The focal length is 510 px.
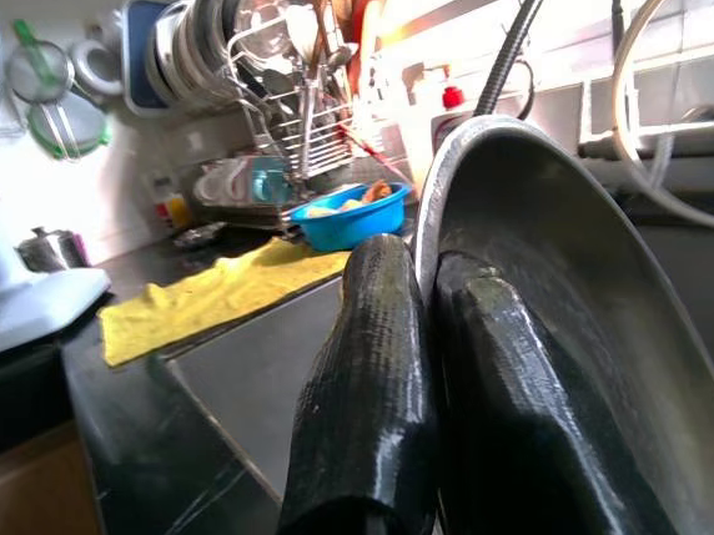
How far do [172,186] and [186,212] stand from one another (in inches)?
5.71

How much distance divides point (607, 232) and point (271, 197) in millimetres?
565

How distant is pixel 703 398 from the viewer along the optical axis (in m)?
0.198

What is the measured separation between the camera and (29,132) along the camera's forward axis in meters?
0.913

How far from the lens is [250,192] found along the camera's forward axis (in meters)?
0.725

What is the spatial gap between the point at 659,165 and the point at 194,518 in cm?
40.7

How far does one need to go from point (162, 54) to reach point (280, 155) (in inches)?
12.17

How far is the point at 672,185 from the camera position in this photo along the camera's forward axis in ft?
1.346

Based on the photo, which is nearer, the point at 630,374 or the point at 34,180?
the point at 630,374

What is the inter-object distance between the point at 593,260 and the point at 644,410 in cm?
6.6

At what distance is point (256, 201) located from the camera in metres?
0.719

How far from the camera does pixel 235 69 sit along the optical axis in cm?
67.3

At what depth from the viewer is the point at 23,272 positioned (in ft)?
2.411

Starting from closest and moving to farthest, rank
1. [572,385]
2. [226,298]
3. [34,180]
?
[572,385] < [226,298] < [34,180]

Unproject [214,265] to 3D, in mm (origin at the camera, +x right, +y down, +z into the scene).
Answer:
(-196, -3, 698)

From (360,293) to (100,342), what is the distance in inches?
21.78

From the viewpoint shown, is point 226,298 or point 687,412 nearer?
point 687,412

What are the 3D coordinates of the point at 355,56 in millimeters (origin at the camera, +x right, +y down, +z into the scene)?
(-2, -272, 650)

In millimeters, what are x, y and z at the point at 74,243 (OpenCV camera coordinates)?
(-469, -39, 847)

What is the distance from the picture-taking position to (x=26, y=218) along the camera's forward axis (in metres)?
0.932

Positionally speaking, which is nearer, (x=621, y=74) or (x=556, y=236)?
(x=556, y=236)

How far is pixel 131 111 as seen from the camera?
97.2 cm

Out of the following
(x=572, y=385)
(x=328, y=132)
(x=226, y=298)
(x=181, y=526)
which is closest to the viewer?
(x=572, y=385)
